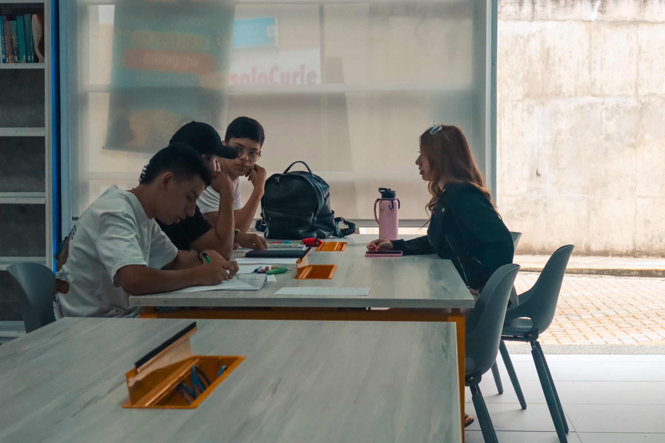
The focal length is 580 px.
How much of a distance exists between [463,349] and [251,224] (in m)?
2.00

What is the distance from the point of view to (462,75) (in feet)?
11.5

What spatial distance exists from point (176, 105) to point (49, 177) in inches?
33.9

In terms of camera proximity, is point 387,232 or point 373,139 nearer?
point 387,232

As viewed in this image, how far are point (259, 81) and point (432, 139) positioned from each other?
1601 mm

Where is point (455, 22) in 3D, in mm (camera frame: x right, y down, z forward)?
(735, -1192, 3490)

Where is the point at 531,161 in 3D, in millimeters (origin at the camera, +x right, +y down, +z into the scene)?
(2428, -734, 7141)

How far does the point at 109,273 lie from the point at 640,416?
85.3 inches

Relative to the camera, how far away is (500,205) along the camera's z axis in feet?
23.1

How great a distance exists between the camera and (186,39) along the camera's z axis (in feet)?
11.9

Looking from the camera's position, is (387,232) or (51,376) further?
(387,232)

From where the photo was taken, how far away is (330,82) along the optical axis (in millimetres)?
3596

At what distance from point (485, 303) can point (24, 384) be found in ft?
4.09

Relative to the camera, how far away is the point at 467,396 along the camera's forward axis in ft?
8.82

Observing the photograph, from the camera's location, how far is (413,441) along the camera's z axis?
2.20ft

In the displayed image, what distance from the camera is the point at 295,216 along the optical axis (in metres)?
2.78

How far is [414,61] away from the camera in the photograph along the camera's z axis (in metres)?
3.53

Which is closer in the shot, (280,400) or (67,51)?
(280,400)

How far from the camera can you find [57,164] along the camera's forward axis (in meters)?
3.63

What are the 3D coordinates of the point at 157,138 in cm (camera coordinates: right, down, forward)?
(-110, -52, 366)

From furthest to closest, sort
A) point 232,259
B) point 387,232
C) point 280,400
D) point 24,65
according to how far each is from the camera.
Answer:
point 24,65
point 387,232
point 232,259
point 280,400

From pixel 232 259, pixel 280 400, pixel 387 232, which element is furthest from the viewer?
pixel 387 232

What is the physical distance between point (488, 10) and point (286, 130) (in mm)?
1387
